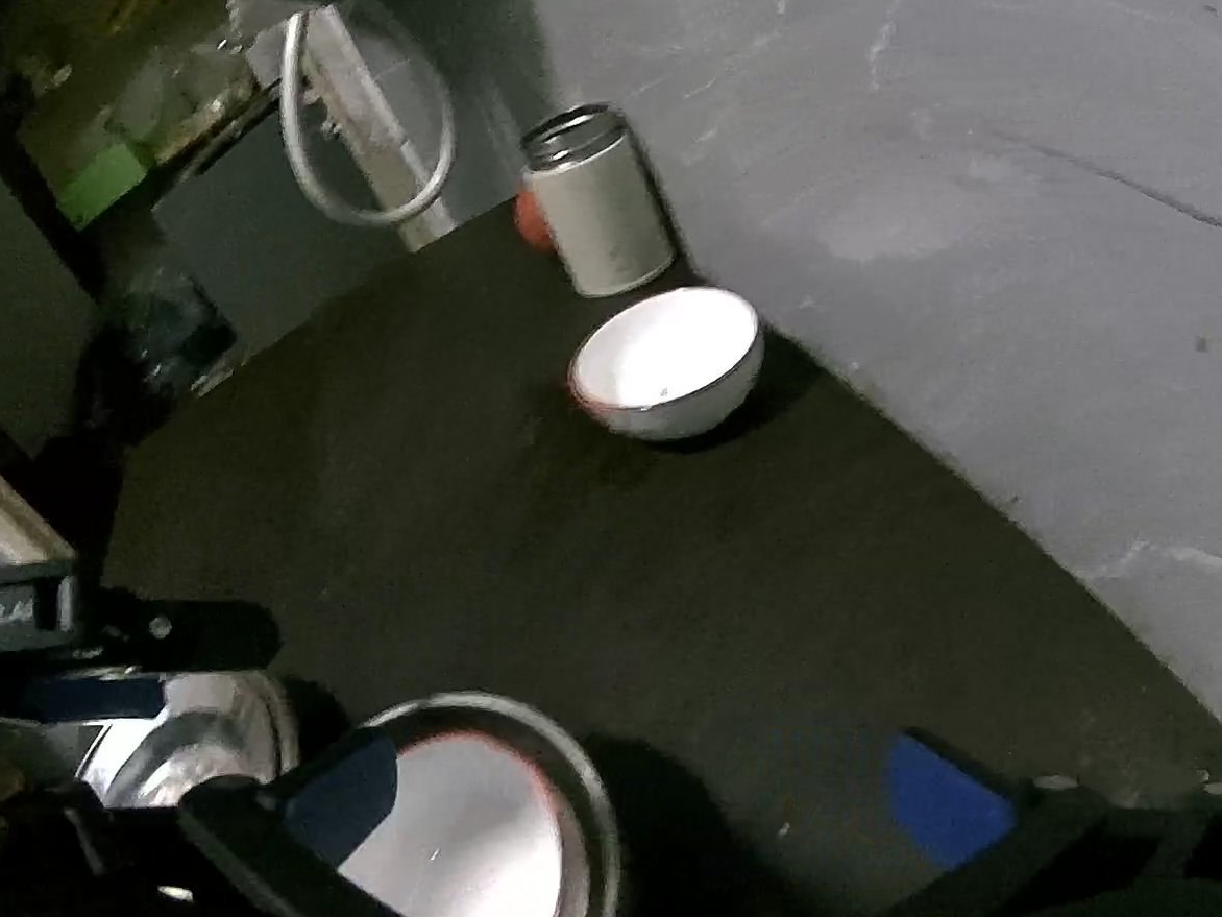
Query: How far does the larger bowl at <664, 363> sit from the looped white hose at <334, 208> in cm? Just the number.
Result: 52.5
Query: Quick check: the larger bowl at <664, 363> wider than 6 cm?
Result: Yep
